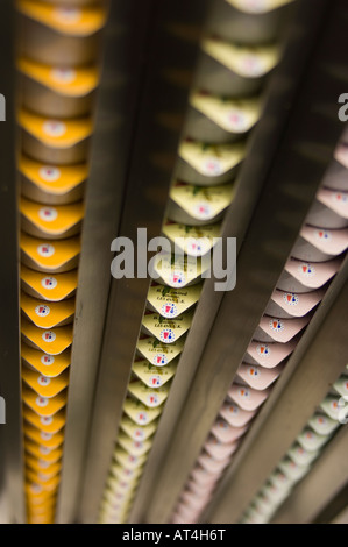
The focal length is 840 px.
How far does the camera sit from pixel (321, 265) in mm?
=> The camera is 935 millimetres from pixel (321, 265).
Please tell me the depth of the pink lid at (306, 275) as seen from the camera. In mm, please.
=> About 930 millimetres from the camera.
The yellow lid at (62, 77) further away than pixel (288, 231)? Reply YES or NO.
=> NO
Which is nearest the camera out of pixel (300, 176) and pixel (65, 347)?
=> Pixel (300, 176) is closer to the camera.
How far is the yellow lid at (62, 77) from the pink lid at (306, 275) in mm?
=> Approximately 371 millimetres.
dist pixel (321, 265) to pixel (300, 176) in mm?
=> It's about 171 millimetres.
